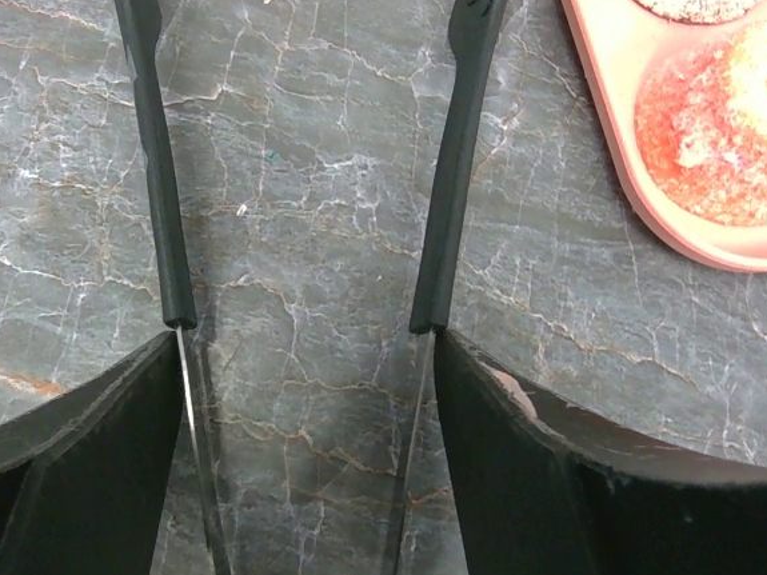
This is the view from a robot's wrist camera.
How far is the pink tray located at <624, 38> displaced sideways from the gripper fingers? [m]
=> Looks like 0.10 m to the right.
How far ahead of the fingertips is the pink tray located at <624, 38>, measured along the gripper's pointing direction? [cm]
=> Roughly 9 cm ahead of the tips.
